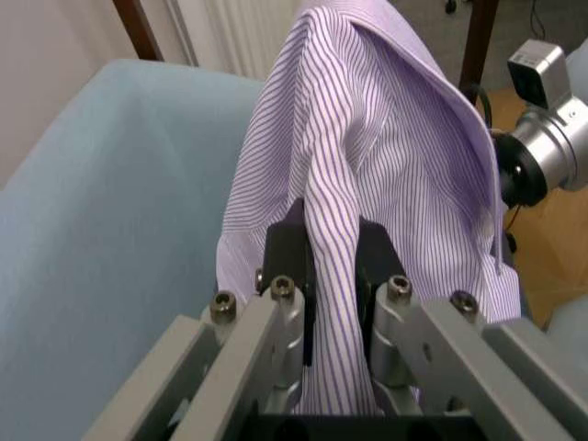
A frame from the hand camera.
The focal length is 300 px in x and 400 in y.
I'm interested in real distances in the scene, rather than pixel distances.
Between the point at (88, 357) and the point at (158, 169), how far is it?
26.6 centimetres
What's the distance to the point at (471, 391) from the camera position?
6.4 centimetres
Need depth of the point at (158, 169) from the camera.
56.2 centimetres
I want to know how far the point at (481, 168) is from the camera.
15.6 centimetres
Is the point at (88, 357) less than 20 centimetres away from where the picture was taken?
no
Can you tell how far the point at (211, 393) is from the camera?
6.1 centimetres
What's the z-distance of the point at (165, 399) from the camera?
6.5 centimetres
